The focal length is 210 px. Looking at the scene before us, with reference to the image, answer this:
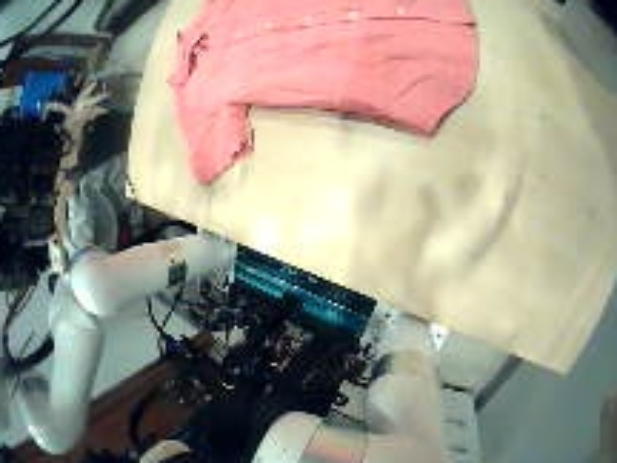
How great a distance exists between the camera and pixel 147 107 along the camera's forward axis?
1.630ft

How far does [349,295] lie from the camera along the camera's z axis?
386 mm

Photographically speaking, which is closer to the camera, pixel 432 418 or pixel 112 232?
pixel 432 418

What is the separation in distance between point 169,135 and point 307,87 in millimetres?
386

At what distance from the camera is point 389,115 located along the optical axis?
0.25 meters

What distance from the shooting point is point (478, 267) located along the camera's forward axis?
0.819 feet

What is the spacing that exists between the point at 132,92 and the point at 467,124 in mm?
2938

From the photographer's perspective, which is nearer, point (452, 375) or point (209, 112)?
point (209, 112)

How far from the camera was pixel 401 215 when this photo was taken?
0.948 feet

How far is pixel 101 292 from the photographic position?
22.1 centimetres

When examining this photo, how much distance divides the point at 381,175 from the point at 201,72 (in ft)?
1.46

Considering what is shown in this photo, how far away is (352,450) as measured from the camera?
0.11 meters

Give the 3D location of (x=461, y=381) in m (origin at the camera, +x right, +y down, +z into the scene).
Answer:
(0.863, 0.786, 0.849)

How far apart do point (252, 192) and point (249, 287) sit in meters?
0.23

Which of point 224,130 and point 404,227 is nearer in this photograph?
point 404,227

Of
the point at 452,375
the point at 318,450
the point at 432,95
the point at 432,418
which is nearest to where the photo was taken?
the point at 318,450

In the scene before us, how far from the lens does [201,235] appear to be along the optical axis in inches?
17.56

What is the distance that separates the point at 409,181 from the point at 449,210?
0.07 metres

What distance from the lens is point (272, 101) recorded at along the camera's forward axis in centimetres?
31.1

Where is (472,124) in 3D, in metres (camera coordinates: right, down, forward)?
(0.218, -0.149, 0.231)

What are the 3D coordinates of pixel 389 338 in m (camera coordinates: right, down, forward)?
(0.121, 0.152, 0.278)

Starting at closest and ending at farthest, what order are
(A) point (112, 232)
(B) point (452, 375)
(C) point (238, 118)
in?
(C) point (238, 118) → (B) point (452, 375) → (A) point (112, 232)

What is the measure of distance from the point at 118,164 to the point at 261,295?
4.457 ft
